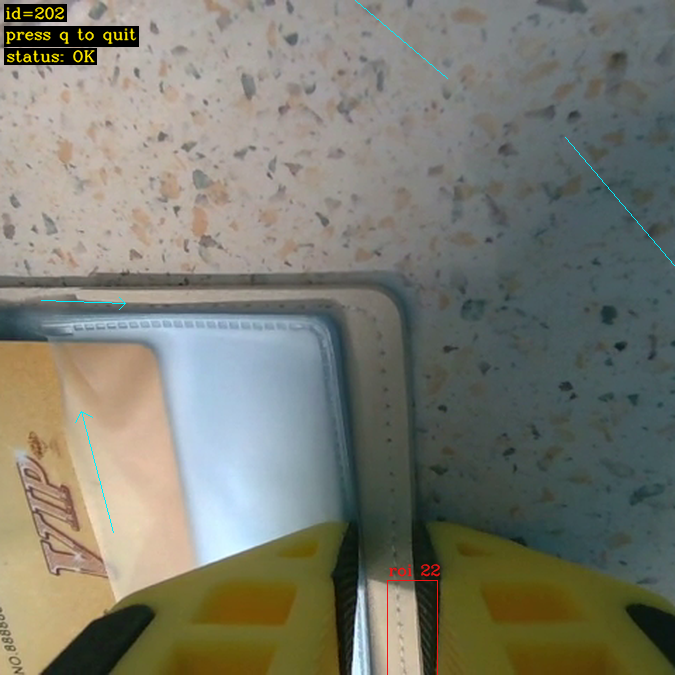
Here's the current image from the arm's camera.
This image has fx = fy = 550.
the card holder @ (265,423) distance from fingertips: 29 millimetres.
